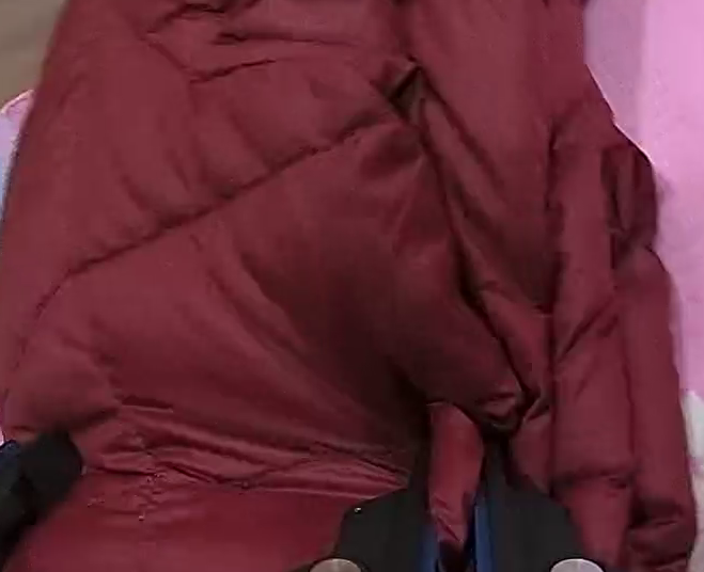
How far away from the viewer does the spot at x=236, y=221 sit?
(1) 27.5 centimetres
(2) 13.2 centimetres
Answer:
(2) 13.2 centimetres
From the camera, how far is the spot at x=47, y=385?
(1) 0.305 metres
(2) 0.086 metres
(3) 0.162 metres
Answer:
(3) 0.162 metres
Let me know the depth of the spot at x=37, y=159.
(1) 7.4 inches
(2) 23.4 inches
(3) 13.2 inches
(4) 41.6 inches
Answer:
(1) 7.4 inches
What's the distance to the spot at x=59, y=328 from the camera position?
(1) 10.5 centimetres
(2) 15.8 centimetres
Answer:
(2) 15.8 centimetres
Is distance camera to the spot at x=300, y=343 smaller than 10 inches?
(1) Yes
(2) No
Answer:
(1) Yes
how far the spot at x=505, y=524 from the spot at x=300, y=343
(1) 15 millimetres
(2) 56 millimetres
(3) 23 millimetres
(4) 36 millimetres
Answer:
(2) 56 millimetres
